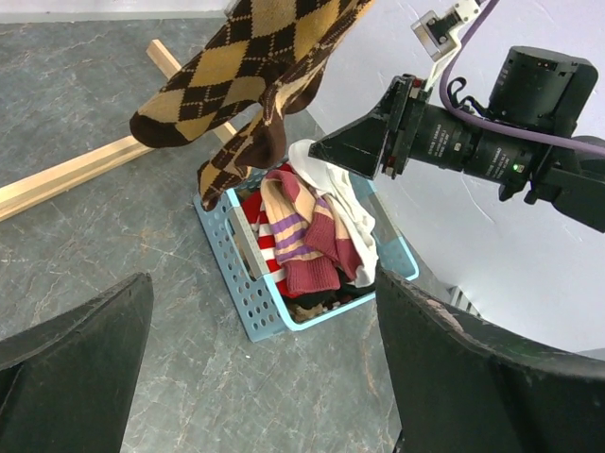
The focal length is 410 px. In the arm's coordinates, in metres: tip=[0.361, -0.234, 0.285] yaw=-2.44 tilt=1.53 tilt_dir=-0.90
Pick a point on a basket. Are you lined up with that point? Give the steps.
Basket: at (260, 306)
Where the gripper would land, going straight down: (78, 416)
Offset right in the picture ≈ 0.147 m
Offset up in the picture ≈ 0.120 m
Picture right, in the arm's axes = (cos(yaw), sin(yaw)) = (cos(-2.44), sin(-2.44)) = (-0.764, -0.645)
Picture up, in the arm's axes = (-sin(yaw), cos(yaw)) = (0.645, -0.764)
Move = offset right × picture right + offset up × picture up = 0.147 × (-0.764, -0.645) + 0.120 × (0.645, -0.764) = (-0.035, -0.186) m
Target = tip + move = (0.361, -0.234) + (-0.035, -0.186) = (0.326, -0.420) m
Length of the move = √((-0.035)² + (-0.186)²) = 0.189 m
Lined up (within 0.02 m)? 0.189 ≥ 0.02, so no
